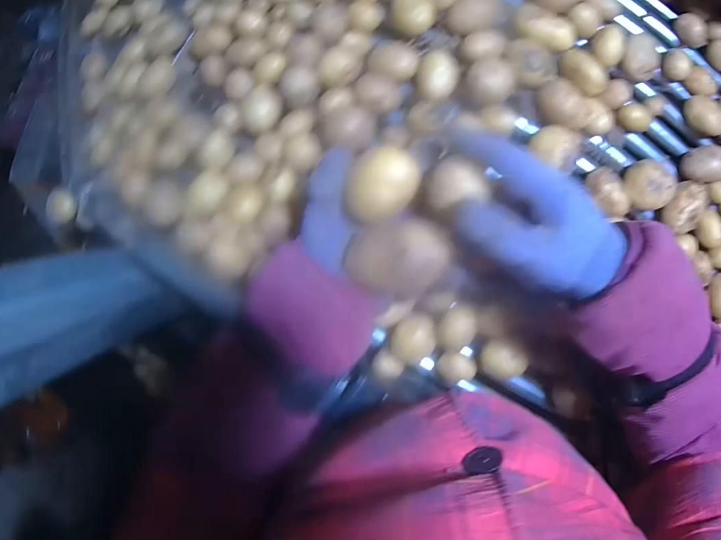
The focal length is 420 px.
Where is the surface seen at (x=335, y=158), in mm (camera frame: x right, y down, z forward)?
(-17, -74, 272)

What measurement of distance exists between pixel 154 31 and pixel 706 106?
0.603 m

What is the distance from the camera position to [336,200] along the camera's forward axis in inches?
10.92

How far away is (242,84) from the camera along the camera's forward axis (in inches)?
14.43

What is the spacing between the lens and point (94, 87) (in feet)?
1.272

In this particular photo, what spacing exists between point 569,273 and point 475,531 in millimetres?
153

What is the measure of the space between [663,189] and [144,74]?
545 mm

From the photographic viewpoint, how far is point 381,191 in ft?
0.838

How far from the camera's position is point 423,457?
20.1 cm

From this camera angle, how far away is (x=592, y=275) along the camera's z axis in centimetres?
21.5

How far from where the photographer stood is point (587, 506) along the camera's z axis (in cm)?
15.7

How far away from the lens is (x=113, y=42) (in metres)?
0.377

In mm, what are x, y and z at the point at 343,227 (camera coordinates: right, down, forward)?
(-12, -29, 281)

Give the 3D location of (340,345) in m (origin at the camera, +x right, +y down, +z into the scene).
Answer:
(-0.014, 0.053, 0.289)

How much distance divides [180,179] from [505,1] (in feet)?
1.220

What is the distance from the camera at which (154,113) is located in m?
0.388

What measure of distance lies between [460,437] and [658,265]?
147 millimetres
